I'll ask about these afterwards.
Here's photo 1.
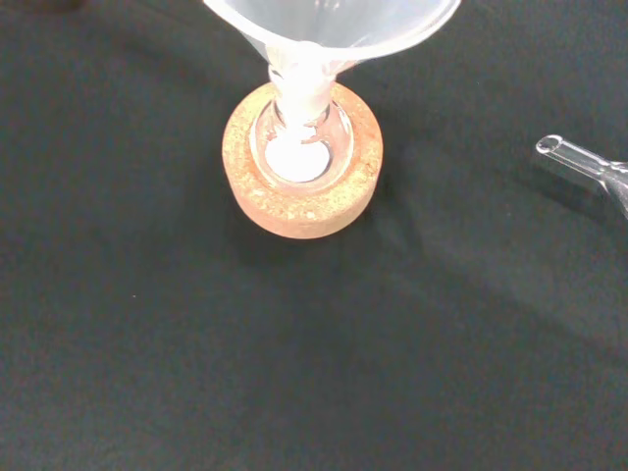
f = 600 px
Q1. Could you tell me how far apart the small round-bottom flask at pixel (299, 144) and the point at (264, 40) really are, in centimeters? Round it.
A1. ~11 centimetres

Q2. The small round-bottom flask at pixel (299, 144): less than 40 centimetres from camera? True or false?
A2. true

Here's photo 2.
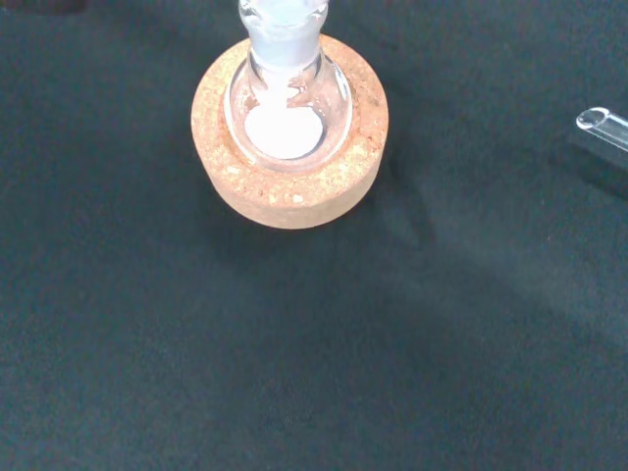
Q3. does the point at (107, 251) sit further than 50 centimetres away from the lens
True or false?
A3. false

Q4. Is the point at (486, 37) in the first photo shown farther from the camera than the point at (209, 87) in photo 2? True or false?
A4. true

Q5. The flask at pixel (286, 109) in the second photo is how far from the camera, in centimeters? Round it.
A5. ~22 centimetres

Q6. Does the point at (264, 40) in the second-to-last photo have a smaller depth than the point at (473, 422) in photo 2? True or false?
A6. true

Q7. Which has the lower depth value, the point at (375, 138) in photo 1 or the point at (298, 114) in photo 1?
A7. the point at (298, 114) in photo 1

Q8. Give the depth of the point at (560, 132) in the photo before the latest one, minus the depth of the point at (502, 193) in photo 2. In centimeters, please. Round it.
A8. 7 centimetres

